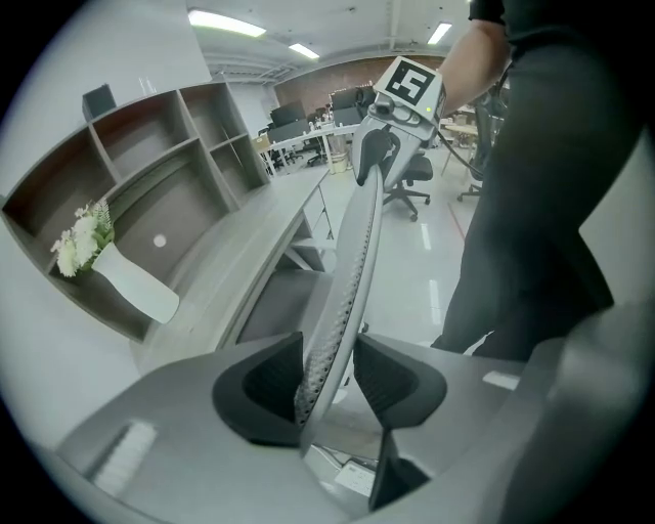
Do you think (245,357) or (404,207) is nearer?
(245,357)

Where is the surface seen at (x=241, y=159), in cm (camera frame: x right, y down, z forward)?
(-41.5, -49.3, 60.7)

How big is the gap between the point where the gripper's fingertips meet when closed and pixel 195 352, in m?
0.273

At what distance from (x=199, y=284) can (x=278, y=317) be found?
375 mm

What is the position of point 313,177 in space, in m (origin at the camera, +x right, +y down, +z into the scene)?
(-0.053, -0.339, 0.579)

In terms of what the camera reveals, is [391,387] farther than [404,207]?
No

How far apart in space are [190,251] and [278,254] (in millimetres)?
360

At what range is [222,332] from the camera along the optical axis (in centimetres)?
21.8

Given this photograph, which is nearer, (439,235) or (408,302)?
(408,302)

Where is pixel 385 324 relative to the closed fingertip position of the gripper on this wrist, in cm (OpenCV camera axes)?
(29.9, 28.4, 63.4)

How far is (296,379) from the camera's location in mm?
84

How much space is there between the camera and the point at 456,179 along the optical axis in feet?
4.792

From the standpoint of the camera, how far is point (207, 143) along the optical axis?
0.457m

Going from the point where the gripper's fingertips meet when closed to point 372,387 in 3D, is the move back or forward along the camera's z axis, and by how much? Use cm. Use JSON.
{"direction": "back", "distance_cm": 3.0}

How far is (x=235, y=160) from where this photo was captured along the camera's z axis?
0.603m

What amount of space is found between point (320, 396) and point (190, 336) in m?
0.301

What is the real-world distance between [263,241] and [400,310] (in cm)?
76.2

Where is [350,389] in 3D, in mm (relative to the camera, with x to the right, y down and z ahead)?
(108, 589, 576)

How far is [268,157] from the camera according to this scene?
236.6cm

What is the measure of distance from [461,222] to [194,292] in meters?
1.663

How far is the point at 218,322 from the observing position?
23.0 centimetres

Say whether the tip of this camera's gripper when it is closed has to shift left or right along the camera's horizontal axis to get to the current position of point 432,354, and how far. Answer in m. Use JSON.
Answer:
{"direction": "right", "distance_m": 0.045}

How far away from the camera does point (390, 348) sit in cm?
7.5

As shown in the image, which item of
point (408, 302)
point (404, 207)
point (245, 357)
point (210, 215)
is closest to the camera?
point (245, 357)

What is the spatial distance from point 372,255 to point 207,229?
0.667 metres

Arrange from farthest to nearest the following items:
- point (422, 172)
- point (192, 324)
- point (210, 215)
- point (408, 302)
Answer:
point (422, 172) → point (408, 302) → point (210, 215) → point (192, 324)

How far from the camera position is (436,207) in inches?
47.62
